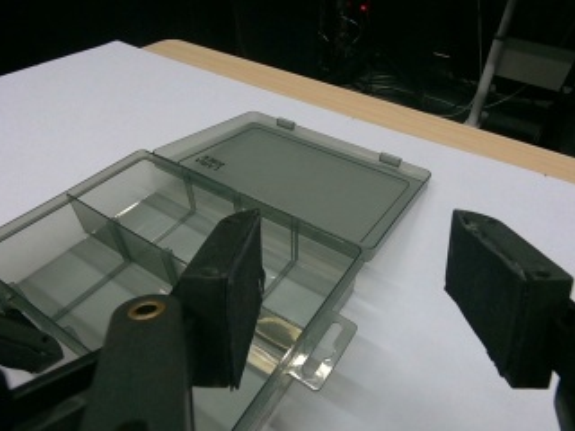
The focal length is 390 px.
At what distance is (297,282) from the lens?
0.868 feet

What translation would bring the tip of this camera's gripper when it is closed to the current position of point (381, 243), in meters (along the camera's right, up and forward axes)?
(0.046, -0.013, 0.153)

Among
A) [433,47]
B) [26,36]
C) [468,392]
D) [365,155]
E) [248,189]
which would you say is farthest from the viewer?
[433,47]

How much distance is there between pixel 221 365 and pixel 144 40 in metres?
1.451

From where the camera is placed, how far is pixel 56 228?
0.912ft

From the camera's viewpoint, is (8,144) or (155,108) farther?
(155,108)

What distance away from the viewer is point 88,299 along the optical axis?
26.0 cm

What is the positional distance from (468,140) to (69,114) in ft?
1.454

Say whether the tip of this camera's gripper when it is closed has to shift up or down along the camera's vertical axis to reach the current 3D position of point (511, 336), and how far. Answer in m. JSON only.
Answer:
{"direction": "down", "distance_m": 0.017}

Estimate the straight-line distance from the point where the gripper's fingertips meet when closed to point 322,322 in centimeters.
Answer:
10.3

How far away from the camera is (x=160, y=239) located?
0.298 metres

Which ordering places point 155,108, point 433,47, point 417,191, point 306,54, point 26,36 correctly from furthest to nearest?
point 433,47 → point 306,54 → point 26,36 → point 155,108 → point 417,191

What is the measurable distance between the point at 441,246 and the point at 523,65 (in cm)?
148.2

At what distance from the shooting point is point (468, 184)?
338 mm

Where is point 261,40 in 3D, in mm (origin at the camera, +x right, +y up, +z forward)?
(-97, 671, 1506)

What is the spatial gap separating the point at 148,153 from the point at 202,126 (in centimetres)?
12.1

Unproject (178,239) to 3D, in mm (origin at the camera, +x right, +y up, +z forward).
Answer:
(-80, -18, 297)

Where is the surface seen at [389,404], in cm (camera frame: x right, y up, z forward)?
(5.5, -10.2, 20.5)

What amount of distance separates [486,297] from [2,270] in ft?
0.933

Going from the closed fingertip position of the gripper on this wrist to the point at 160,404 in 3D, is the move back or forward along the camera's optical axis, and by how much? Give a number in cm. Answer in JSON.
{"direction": "back", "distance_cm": 6.1}

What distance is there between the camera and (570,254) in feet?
0.901

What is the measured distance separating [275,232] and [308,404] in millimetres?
114

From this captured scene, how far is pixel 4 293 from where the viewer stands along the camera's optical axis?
0.221 metres

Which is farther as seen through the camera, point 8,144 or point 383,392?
point 8,144

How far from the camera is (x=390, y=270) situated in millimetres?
271

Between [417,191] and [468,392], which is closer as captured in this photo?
[468,392]

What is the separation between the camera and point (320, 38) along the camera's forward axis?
162.3 cm
